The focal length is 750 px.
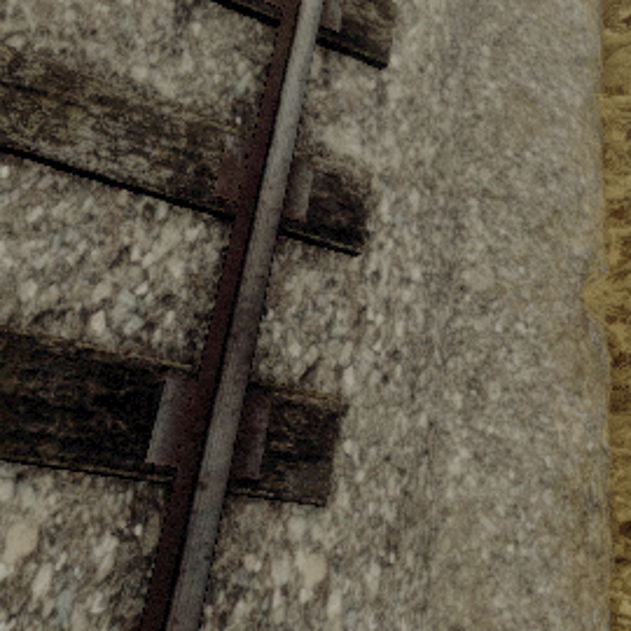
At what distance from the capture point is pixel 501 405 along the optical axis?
355cm

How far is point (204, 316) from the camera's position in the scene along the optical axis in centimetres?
296

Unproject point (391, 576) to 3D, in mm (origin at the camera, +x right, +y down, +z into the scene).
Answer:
(321, 965, 3080)

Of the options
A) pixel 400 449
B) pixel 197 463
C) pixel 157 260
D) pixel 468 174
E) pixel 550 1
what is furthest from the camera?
pixel 550 1

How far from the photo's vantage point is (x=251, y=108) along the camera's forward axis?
3.21 metres

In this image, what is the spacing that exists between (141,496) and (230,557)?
1.22 ft

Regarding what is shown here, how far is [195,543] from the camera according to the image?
2.56 meters

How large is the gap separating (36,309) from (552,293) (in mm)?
2440

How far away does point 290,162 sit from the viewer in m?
2.96

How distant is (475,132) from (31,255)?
7.43 ft

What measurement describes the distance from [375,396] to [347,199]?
831 mm

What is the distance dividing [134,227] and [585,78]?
9.97 ft

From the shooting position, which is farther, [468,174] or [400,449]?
[468,174]

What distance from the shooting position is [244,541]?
285 cm

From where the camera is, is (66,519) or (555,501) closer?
(66,519)

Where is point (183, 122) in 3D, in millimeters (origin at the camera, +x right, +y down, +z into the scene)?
(-513, -786, 3014)

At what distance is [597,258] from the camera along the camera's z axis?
4.14 m

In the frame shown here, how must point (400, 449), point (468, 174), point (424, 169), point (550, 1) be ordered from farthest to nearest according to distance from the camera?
point (550, 1)
point (468, 174)
point (424, 169)
point (400, 449)

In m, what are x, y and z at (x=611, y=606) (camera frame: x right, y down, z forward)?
(1.50, 1.42, 3.85)

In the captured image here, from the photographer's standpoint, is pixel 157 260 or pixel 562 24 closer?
pixel 157 260

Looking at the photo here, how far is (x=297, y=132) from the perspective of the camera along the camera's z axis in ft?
9.86

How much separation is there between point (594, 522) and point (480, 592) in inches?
30.8

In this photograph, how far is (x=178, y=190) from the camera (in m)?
2.95
